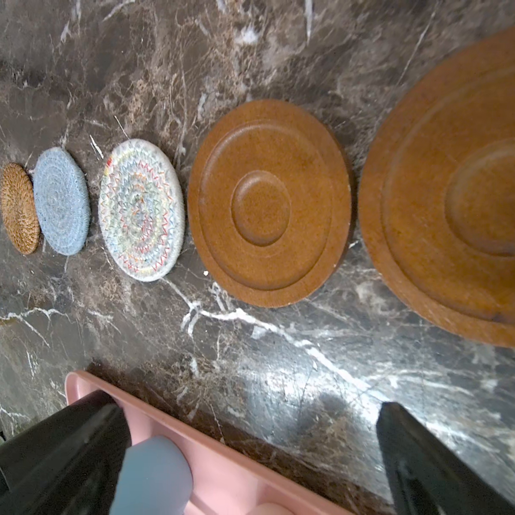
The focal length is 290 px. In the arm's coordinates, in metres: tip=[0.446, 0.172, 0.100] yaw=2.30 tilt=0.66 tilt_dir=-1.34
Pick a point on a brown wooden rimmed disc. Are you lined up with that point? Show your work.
Brown wooden rimmed disc: at (509, 191)
Spot straight below the gripper: (334, 328)
Gap right in the image ≈ 0.068 m
Gap up in the image ≈ 0.070 m
Image right, in the arm's axes = (cos(yaw), sin(yaw)) = (cos(2.30), sin(2.30)) = (-0.666, 0.746)
Image up, in the arm's axes = (-sin(yaw), cos(yaw)) = (-0.746, -0.666)
Move = gap right · image right + gap up · image up = 0.068 · (-0.666, 0.746) + 0.070 · (-0.746, -0.666) = (-0.098, 0.004) m
Target = tip + move = (0.446, 0.172) + (-0.098, 0.004) = (0.348, 0.176) m
Length of the move = √((-0.098)² + 0.004²) = 0.098 m
Lined up (within 0.02 m)? 0.098 ≥ 0.02, so no
